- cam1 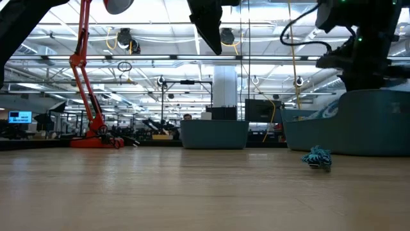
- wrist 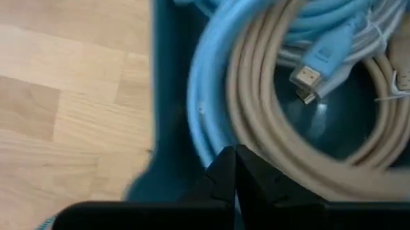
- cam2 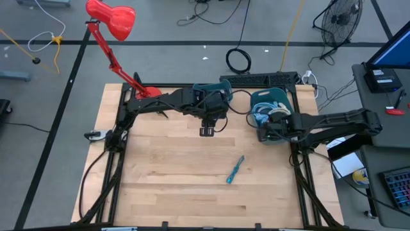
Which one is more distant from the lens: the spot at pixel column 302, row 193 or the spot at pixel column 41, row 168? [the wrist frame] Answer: the spot at pixel column 41, row 168
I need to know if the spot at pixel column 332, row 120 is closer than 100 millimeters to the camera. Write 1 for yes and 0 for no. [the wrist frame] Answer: 0
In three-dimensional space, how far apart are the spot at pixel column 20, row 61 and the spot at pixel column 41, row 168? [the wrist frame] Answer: about 103 millimeters
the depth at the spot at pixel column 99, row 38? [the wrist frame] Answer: about 211 millimeters
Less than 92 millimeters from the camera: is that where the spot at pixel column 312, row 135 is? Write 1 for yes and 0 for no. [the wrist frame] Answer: 0
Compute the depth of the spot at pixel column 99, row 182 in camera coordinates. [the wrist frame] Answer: about 212 millimeters
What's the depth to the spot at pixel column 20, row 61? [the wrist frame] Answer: about 217 millimeters
